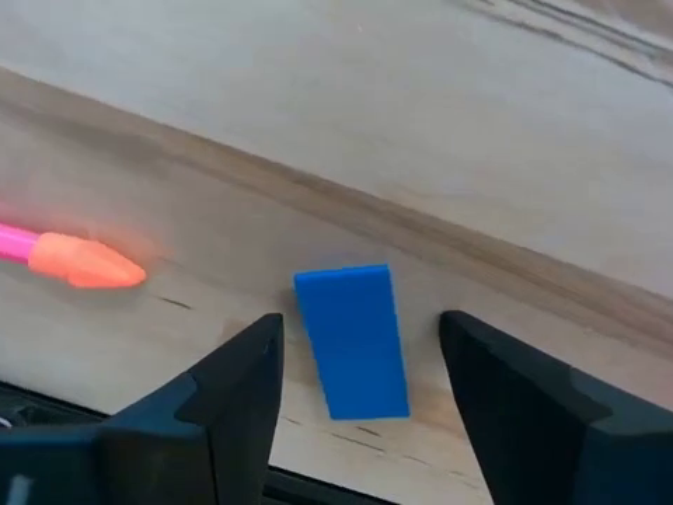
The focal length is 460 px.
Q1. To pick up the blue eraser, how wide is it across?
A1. 0.02 m

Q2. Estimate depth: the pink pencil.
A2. 0.09 m

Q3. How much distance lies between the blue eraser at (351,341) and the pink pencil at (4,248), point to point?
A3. 0.07 m

